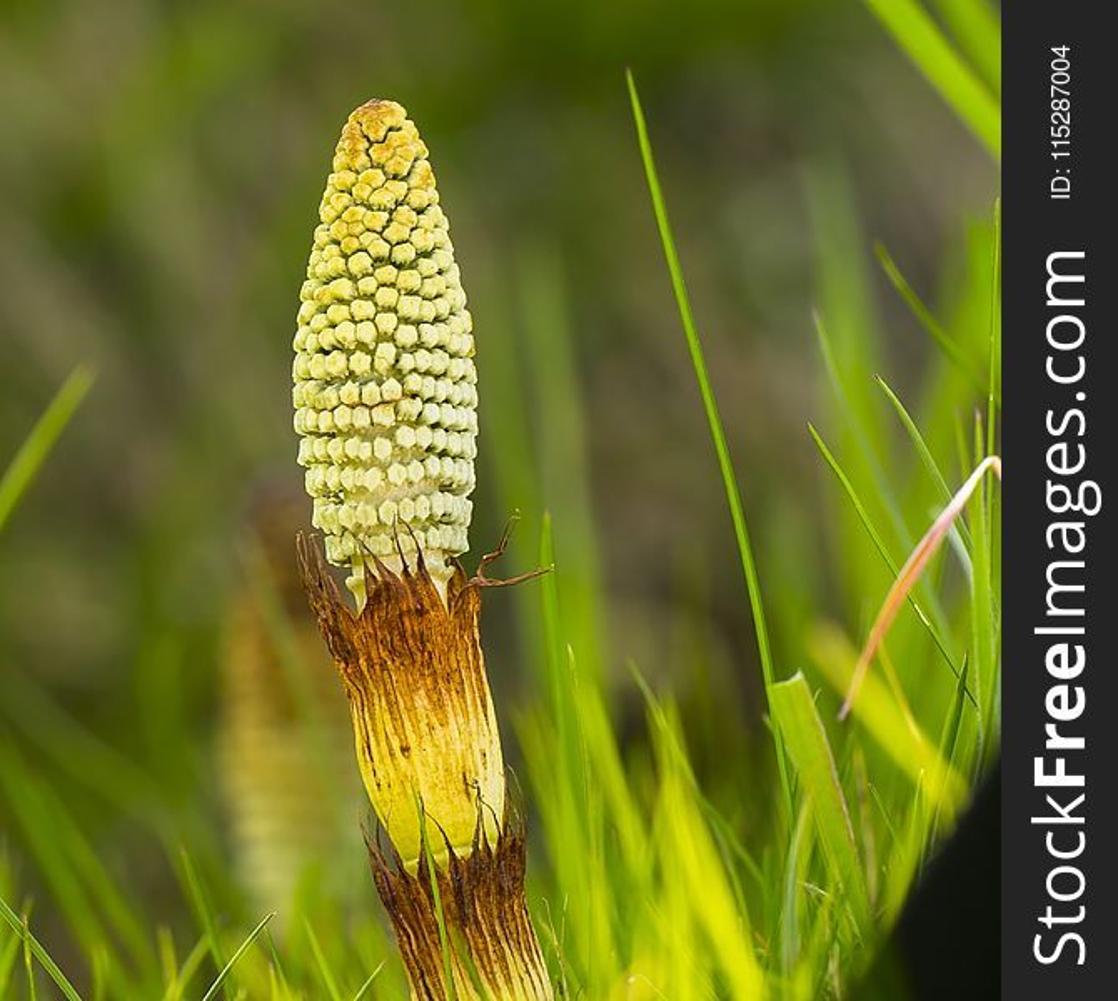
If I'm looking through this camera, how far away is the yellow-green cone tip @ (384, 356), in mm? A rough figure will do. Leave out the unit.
292

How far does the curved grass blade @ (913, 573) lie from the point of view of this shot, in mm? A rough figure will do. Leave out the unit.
304

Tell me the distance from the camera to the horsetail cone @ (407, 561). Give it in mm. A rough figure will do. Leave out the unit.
305

